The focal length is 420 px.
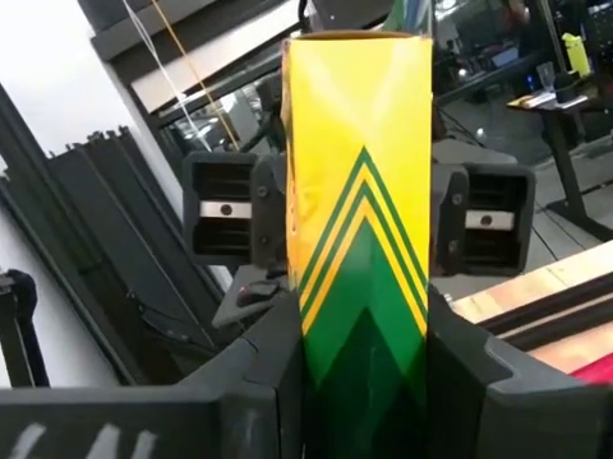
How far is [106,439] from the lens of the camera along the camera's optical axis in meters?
0.036

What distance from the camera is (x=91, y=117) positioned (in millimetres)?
3199

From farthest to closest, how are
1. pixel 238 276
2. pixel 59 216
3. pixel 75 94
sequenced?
pixel 75 94
pixel 238 276
pixel 59 216

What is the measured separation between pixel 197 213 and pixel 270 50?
3.488 m

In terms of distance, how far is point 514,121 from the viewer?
10.640 ft

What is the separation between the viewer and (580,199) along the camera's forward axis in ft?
7.873

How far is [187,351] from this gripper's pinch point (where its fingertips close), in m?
0.531

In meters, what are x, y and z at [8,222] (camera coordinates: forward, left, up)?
(2.777, 1.979, 0.048)

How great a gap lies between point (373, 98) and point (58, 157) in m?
3.253

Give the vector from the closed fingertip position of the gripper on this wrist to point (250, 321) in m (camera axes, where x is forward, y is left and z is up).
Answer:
(0.845, 0.140, -0.194)

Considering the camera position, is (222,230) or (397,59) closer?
(397,59)

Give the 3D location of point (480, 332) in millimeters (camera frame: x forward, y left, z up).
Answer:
(75, -32, -19)

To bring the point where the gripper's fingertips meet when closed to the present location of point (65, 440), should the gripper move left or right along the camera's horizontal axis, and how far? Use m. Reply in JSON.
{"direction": "left", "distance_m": 0.035}

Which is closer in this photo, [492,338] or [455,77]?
[492,338]

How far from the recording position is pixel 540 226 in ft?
8.431

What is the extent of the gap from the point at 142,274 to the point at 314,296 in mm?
3177

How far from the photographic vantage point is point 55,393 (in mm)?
36

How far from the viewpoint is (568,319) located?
544mm

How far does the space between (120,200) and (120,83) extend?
3.583 ft

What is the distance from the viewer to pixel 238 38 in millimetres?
3338

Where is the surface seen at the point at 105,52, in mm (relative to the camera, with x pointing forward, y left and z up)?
(3331, 1610, 1419)

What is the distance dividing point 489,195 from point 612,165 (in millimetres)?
3376

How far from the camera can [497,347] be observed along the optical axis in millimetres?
68

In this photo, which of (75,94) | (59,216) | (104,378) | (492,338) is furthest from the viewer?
(75,94)

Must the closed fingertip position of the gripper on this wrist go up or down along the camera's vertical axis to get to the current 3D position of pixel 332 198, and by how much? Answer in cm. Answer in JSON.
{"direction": "up", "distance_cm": 2.4}

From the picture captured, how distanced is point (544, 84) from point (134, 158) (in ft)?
9.369
